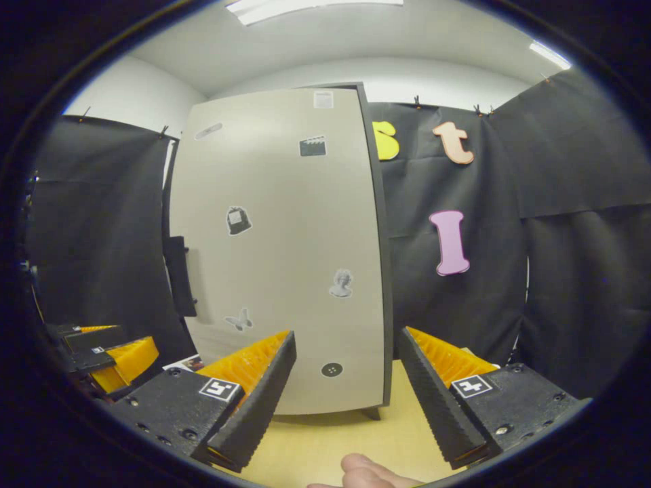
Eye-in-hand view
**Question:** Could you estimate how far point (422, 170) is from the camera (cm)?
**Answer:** 84.0

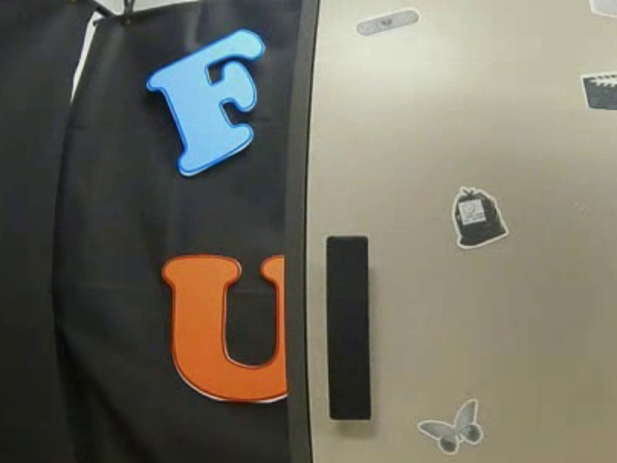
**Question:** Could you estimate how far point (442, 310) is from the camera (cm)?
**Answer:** 34.0

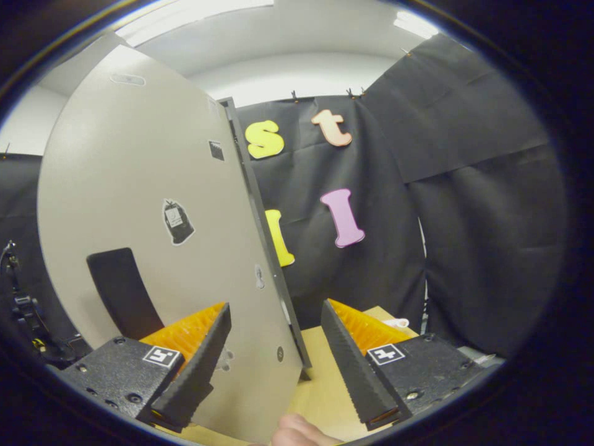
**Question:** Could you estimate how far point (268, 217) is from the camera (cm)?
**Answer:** 89.7

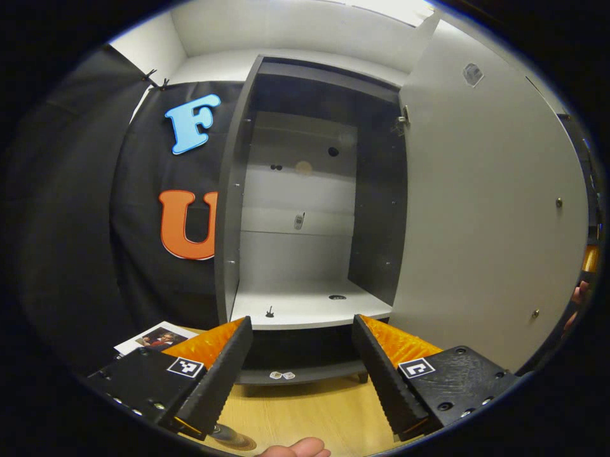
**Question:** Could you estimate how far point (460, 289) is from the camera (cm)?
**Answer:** 22.7

